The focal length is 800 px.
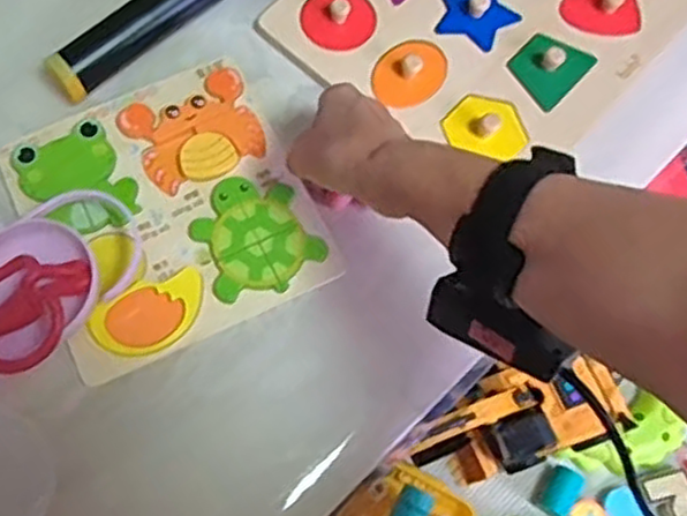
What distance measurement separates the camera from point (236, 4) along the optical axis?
55.8 centimetres

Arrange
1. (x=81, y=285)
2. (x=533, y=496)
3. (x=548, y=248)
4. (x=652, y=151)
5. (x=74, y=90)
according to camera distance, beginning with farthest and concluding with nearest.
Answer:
(x=533, y=496)
(x=652, y=151)
(x=74, y=90)
(x=81, y=285)
(x=548, y=248)

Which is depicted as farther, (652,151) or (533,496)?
(533,496)

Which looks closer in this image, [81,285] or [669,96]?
[81,285]

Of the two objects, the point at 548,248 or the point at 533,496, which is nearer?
the point at 548,248

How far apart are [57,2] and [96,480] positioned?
0.35 meters

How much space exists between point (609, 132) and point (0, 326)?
1.350 ft

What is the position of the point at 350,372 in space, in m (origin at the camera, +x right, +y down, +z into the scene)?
(0.003, 0.071, 0.500)

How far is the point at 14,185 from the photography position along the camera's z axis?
1.627ft

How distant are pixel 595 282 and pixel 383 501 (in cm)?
47.3

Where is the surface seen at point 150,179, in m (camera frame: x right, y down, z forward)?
(-0.127, -0.051, 0.509)

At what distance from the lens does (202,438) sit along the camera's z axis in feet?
1.54

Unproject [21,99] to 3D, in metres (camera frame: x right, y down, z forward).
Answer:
(-0.224, -0.110, 0.528)

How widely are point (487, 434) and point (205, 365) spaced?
37.3cm

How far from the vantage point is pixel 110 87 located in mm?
530

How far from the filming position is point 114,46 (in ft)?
1.75

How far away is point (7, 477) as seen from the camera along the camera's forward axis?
430 millimetres

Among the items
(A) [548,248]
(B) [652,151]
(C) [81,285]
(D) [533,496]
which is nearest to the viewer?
(A) [548,248]

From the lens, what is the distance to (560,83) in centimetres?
56.1

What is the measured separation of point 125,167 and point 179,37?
0.11m

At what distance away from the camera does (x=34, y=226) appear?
18.12 inches

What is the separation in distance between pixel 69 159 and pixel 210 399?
18.0 centimetres

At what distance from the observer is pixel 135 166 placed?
508 mm
